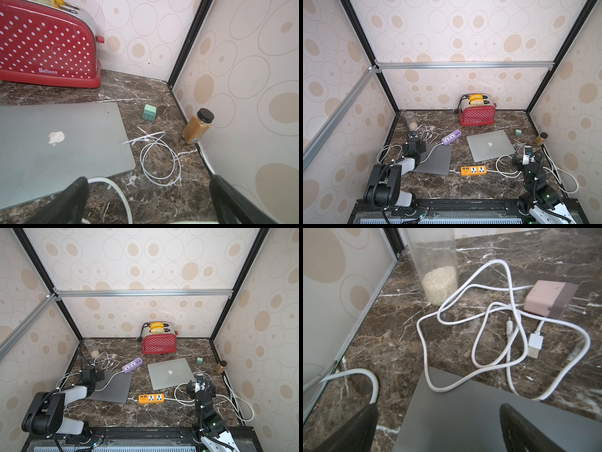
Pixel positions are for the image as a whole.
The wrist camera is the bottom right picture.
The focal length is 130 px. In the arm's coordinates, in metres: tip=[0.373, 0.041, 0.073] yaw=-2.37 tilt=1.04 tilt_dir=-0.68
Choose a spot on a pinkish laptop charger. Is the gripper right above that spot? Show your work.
Pinkish laptop charger: at (547, 299)
Going straight down, the gripper lands at: (446, 414)
Error right in the image ≈ 0.137 m
Error up in the image ≈ 0.118 m
Image right, in the arm's axes = (cos(yaw), sin(yaw)) = (cos(-2.37), sin(-2.37)) = (-0.717, -0.697)
Image up, in the arm's axes = (-sin(yaw), cos(yaw)) = (0.697, -0.717)
Move = error right × image right + error up × image up = 0.137 × (-0.717, -0.697) + 0.118 × (0.697, -0.717) = (-0.016, -0.180) m
Target = tip + move = (0.373, 0.041) + (-0.016, -0.180) = (0.357, -0.139) m
Length of the move = √((-0.016)² + (-0.180)²) = 0.181 m
Lined up (within 0.02 m)? 0.181 ≥ 0.02, so no
